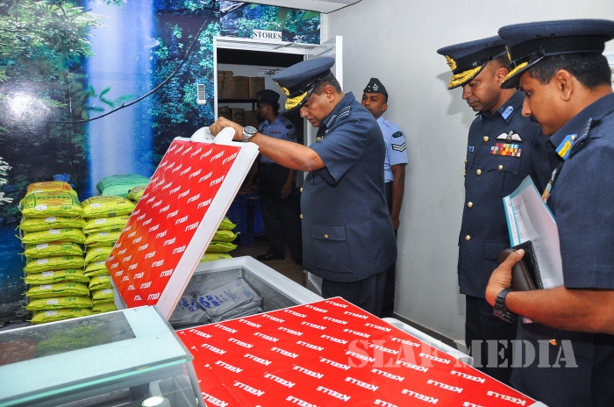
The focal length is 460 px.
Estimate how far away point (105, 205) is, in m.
2.61
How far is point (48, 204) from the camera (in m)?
2.46
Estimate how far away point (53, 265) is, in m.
2.71
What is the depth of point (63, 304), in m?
2.54
